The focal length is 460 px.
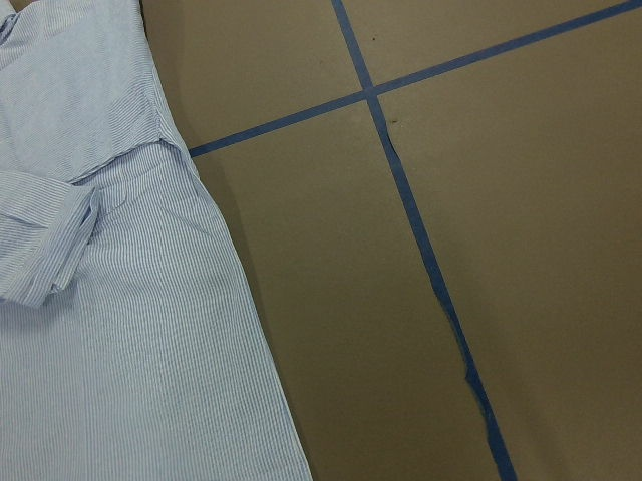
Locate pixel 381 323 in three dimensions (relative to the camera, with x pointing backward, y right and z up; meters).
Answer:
(-0.347, 0.044, -0.063)

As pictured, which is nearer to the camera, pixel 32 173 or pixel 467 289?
pixel 467 289

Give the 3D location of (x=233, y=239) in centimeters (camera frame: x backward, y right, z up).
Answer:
(-39.4, -7.6, -0.1)

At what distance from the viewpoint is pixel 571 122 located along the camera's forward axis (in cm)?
37.3

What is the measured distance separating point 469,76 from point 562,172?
0.382 ft

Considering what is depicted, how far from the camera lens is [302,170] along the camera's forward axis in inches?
15.94

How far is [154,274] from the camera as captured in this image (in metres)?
0.39

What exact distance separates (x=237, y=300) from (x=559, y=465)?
0.25 meters

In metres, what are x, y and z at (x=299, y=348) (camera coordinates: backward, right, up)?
(-0.352, -0.017, -0.083)

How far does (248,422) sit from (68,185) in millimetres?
277

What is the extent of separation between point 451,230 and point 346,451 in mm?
180

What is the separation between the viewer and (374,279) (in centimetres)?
36.0

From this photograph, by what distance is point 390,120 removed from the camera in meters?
0.41

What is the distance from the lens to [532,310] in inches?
13.01

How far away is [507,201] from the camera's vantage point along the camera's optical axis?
361 mm

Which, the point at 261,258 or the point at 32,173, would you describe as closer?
the point at 261,258

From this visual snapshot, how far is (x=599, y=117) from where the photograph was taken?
37.0cm

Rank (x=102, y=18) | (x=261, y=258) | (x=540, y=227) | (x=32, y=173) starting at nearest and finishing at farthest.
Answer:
(x=540, y=227) < (x=261, y=258) < (x=32, y=173) < (x=102, y=18)

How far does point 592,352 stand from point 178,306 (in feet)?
1.01

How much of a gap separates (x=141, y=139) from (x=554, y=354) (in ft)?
1.28

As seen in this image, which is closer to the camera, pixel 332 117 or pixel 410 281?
pixel 410 281

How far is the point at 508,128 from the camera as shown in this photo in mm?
382

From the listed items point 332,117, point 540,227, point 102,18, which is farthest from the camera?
point 102,18
